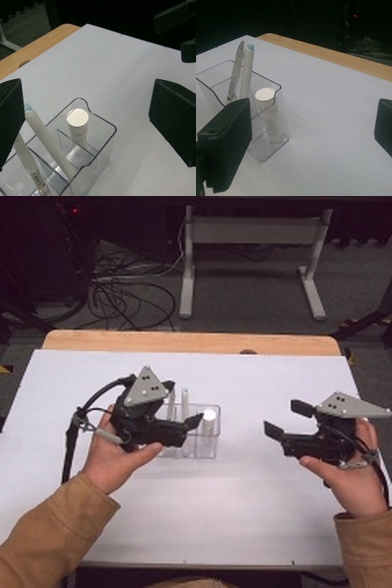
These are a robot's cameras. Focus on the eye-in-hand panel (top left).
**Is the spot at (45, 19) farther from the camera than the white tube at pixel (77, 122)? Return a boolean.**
true

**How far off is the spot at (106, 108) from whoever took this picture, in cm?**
34.2

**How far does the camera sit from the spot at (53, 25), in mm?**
1479

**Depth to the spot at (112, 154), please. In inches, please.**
11.0

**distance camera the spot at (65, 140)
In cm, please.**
22.0

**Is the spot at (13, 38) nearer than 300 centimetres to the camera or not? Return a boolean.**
true

